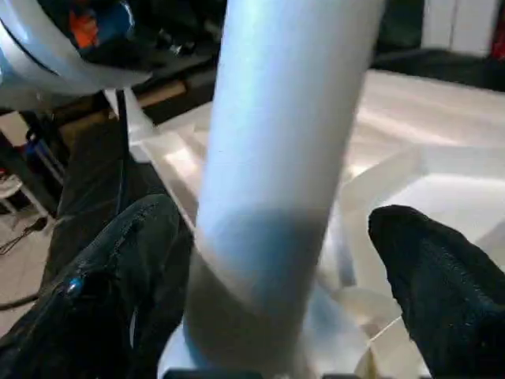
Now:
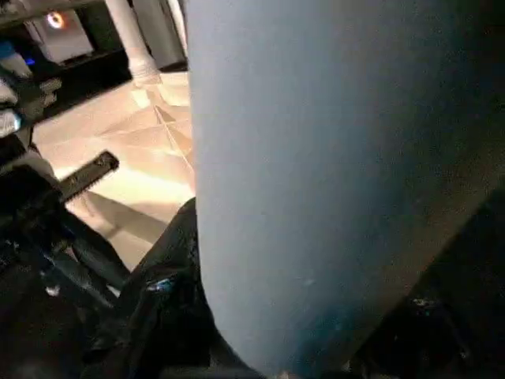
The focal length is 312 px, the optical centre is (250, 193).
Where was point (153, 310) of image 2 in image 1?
moved
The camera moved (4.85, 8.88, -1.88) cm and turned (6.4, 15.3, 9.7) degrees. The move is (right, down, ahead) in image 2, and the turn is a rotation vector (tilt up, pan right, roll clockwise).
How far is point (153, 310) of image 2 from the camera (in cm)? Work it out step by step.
Same point in image 1: it moved, so can't triangulate
Depth by eye ≈ 6.5 cm
